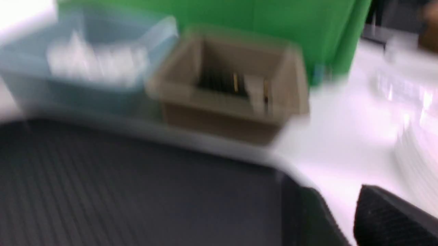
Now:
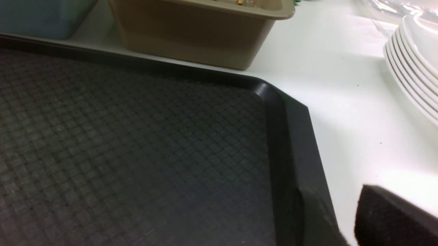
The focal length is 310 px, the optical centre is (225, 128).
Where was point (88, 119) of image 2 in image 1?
[128, 185]
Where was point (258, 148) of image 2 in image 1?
[269, 227]
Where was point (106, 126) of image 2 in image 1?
[142, 193]
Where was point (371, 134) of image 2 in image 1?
hidden
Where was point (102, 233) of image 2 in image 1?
out of view
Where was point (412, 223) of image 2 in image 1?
on the gripper
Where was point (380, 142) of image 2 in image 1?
hidden
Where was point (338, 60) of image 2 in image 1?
[352, 145]
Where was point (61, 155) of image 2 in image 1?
[104, 217]
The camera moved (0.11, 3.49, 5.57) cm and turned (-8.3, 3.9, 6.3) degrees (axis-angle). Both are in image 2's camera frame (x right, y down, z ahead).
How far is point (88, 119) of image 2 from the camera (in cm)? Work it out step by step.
Same point in image 1: (128, 185)
Lens distortion: small
Without the rotation = (128, 185) rotated by (8.3, -3.9, -6.3) degrees = (111, 152)
Shift in y = 152 - 119 = 33 px
Pixels from centre = 152 - 128 = 24 px
Depth = (focal length · move down - pixels from centre · move ahead) / shift = (310 · 3.49 - 24 · 5.57) / 33 = (1081.9 - 133.68) / 33 = 948.22 / 33 = 28.7 cm
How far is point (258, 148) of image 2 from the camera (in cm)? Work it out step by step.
Same point in image 1: (269, 227)
Lens distortion: small
Without the rotation = (269, 227) rotated by (8.3, -3.9, -6.3) degrees = (254, 175)
Shift in y = 175 - 148 = 27 px
Pixels from centre = 175 - 128 = 47 px
Depth = (focal length · move down - pixels from centre · move ahead) / shift = (310 · 3.49 - 47 · 5.57) / 27 = (1081.9 - 261.79) / 27 = 820.11 / 27 = 30.4 cm
